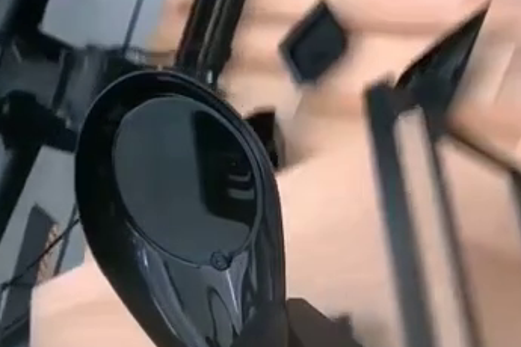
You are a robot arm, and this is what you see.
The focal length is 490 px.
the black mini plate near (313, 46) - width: 60 millimeters
